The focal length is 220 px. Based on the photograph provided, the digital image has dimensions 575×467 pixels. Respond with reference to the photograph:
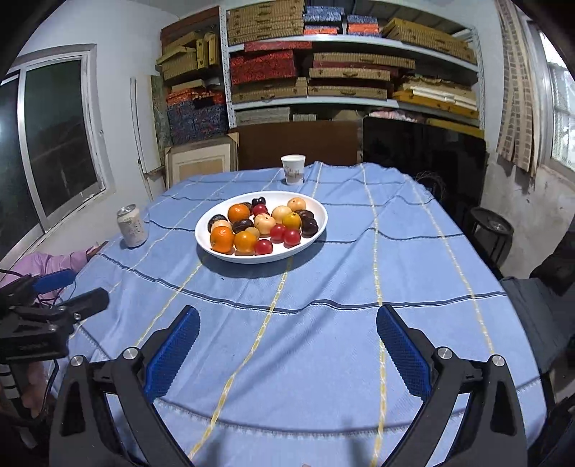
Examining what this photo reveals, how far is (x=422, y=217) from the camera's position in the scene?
43.6 centimetres

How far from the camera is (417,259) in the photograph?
33.3cm

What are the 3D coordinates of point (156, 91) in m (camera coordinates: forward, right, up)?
(1.230, -1.078, 1.253)

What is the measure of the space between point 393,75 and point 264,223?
1481mm

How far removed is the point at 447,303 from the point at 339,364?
0.182 m

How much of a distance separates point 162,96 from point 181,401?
2044 mm

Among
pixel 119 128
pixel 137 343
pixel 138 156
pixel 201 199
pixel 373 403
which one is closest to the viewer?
pixel 373 403

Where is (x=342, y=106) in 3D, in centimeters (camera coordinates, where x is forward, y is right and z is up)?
(128.8, 37.2, 96.4)

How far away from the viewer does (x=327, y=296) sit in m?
0.278

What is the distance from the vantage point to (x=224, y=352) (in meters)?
0.228

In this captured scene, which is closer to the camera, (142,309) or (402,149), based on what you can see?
(142,309)

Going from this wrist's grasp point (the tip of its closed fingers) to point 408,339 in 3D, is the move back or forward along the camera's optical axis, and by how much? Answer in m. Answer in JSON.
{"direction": "back", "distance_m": 0.057}

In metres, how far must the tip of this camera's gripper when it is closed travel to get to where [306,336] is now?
0.133

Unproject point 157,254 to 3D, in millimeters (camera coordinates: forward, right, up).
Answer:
(403, -273, -19)

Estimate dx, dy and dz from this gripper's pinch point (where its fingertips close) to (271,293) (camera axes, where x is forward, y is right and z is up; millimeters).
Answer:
(178, -26, -32)

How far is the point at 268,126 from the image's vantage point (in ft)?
4.476

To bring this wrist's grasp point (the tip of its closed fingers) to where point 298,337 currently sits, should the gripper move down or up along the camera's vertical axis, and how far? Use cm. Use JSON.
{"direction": "down", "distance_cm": 6.9}

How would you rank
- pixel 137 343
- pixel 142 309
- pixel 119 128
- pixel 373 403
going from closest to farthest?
pixel 373 403 → pixel 137 343 → pixel 142 309 → pixel 119 128

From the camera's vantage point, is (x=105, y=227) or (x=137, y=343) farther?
(x=105, y=227)

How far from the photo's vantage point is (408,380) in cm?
6.5

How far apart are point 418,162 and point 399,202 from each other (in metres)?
1.020

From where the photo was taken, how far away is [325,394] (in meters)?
0.179

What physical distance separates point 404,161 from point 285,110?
0.868 m

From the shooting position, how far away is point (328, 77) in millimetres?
1108

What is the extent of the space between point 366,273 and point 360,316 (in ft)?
0.271

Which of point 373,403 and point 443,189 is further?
point 443,189

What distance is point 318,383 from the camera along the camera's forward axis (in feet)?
0.630
